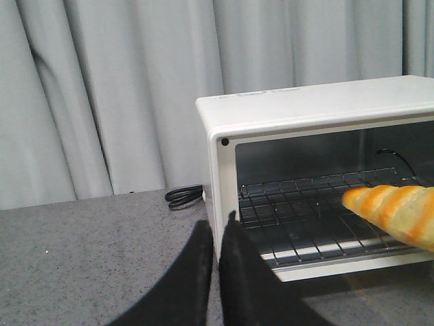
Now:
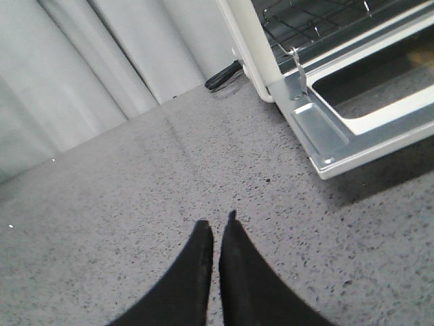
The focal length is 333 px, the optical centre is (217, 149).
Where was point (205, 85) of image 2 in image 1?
[165, 198]
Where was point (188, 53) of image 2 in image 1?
[159, 158]
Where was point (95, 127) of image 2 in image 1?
[39, 195]
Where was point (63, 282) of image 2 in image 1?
out of view
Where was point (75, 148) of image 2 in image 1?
[10, 210]
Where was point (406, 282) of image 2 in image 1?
out of view
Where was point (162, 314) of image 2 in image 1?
on the gripper
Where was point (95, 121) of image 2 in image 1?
[43, 190]
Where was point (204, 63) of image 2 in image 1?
[169, 170]
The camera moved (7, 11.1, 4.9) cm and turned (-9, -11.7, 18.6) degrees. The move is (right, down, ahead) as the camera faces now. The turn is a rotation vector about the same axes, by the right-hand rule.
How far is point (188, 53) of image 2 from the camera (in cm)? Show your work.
Match in image 1: (159, 158)
Lens distortion: small
Without the rotation = (159, 158) rotated by (9, 11.7, -18.6) degrees = (224, 113)
Disparity in y = 113 - 53 = 60 px
Pixels from centre = 113 - 149 = -36 px
Depth = (focal length · move down - pixels from centre · move ahead) / disparity = (333 · 11.1 - (-36) · 4.9) / 60 = (3696.3 - (-176.4)) / 60 = 3872.7 / 60 = 64.5 cm
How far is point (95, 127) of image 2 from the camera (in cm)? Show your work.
Match in image 1: (39, 195)
Lens distortion: small
Without the rotation = (39, 195) rotated by (9, 11.7, -18.6) degrees = (133, 180)
Disparity in y = 180 - 127 = 53 px
Pixels from centre = 180 - 149 = 31 px
Depth = (focal length · move down - pixels from centre · move ahead) / disparity = (333 · 11.1 - 31 · 4.9) / 53 = (3696.3 - 151.9) / 53 = 3544.4 / 53 = 66.9 cm
